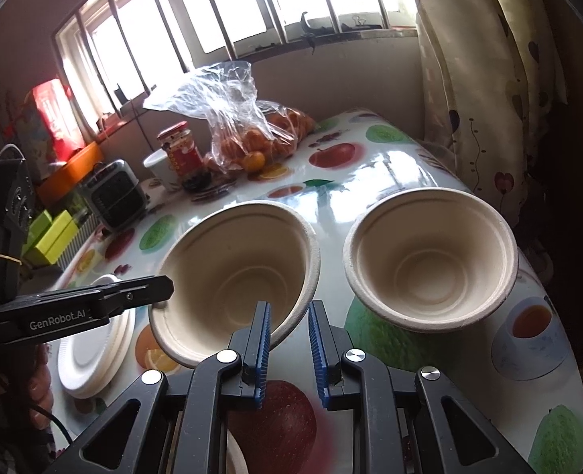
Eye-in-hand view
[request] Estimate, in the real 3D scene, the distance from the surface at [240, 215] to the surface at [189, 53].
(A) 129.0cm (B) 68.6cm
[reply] B
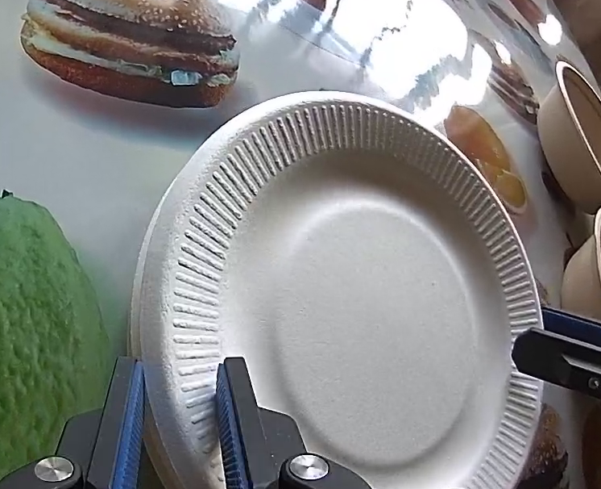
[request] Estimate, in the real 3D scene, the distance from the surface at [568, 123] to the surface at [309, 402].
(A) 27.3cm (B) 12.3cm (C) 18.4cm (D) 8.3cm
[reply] A
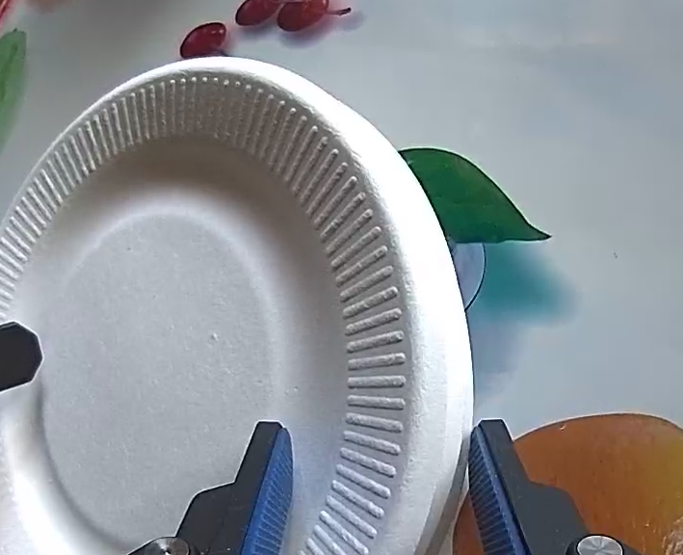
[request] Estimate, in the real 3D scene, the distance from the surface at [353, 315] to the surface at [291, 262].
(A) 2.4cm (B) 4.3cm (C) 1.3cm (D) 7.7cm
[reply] A
